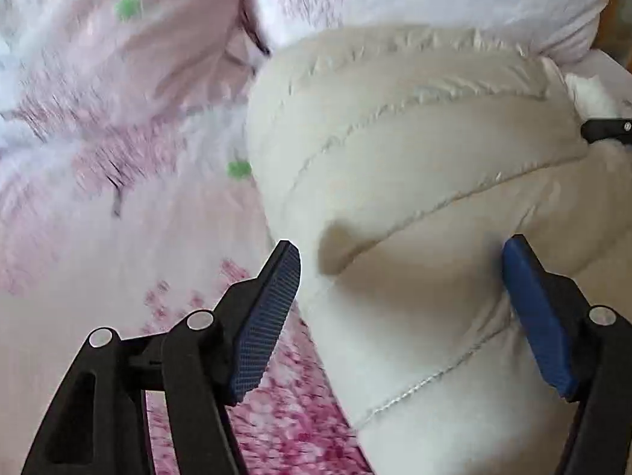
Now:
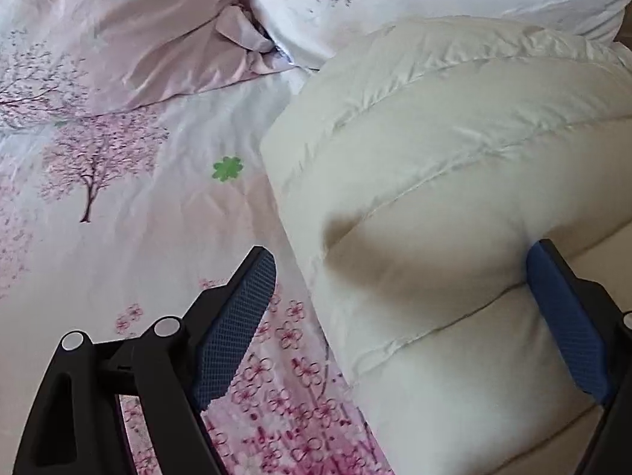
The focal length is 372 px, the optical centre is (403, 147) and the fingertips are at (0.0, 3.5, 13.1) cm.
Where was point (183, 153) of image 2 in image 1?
[201, 157]
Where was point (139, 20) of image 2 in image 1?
[159, 43]
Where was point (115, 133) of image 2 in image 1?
[138, 142]
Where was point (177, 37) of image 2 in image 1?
[193, 58]
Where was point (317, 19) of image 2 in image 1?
[314, 41]
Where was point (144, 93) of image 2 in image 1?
[165, 108]
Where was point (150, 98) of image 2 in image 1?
[171, 112]
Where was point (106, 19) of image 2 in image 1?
[131, 42]
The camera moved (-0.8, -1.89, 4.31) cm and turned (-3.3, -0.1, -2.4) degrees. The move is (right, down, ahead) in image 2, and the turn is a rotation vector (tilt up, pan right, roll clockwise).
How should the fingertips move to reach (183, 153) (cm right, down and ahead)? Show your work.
Same point in image 1: (201, 157)
Lens distortion: large, but it has little effect on this depth
With the camera's turn undone = (201, 157) rotated by (3.3, 0.1, 2.4) degrees = (202, 127)
Shift in y = 127 - 153 = -26 px
Pixels from centre = 127 - 147 = -20 px
Depth = (focal length × move down - pixels from centre × move ahead) / shift = (372 × (-1.89) - (-20) × 4.31) / (-26) = (-703.08 - (-86.2)) / (-26) = -616.88 / (-26) = 23.7 cm
Right of the camera ≈ -16.0 cm
Down from the camera ≈ 0.4 cm
From the fingertips = (right, down, depth) - fingertips = (-16.0, 0.4, 23.7) - (0.0, 3.5, 13.1) = (-16.0, -3.1, 10.6) cm
Would closing now pinch that exact spot? no
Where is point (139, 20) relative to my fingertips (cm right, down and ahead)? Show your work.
Same point in image 1: (159, 43)
Lens distortion: too large to triangulate
Depth ≈ 22.2 cm
Right of the camera ≈ -20.5 cm
Down from the camera ≈ -9.9 cm
From the fingertips = (right, down, depth) - fingertips = (-20.5, -9.9, 22.2) - (0.0, 3.5, 13.1) = (-20.5, -13.4, 9.1) cm
Would closing now pinch that exact spot? no
